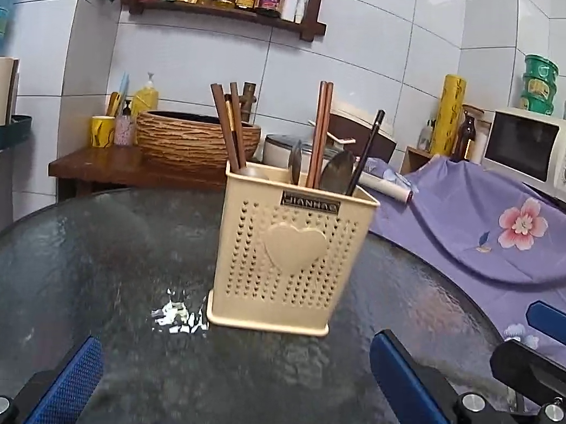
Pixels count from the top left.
Is the cream perforated utensil holder @ (290, 254) at a smaller or larger distance from the camera than the woven basin @ (197, 138)? Say closer or farther. closer
Which direction, right or left, gets the woven basin @ (197, 138) over to the cream perforated utensil holder @ (290, 254)? right
Does the cream perforated utensil holder @ (290, 254) come in wider than 9 cm? Write 1 for yes and 0 for no. 1
Judging by the image, which way, down or up, should the cream perforated utensil holder @ (290, 254) go to reach the woven basin @ (197, 138)? up
